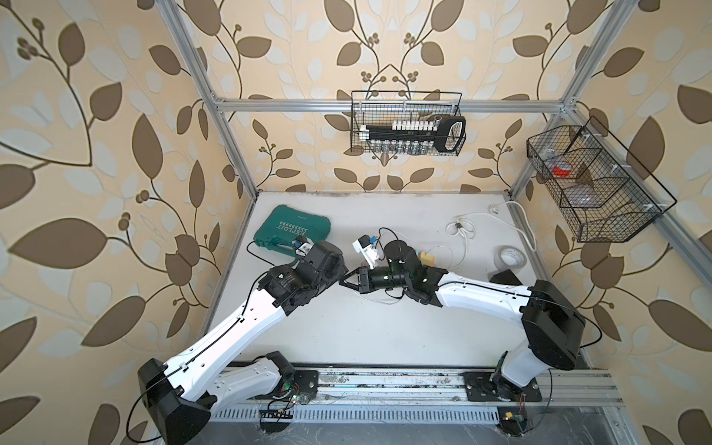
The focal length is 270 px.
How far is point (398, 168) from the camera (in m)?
1.17
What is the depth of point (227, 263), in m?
1.06
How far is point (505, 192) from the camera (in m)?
1.26
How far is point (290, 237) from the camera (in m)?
1.02
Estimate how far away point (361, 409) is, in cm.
71.9
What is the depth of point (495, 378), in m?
0.67
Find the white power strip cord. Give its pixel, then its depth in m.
(512, 212), 1.181 m
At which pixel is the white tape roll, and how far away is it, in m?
(506, 257), 1.008 m
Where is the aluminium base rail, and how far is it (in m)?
(341, 396), 0.739 m
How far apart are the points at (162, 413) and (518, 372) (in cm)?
65.2
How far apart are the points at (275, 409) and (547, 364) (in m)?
0.68
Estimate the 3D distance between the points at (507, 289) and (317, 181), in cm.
91.2
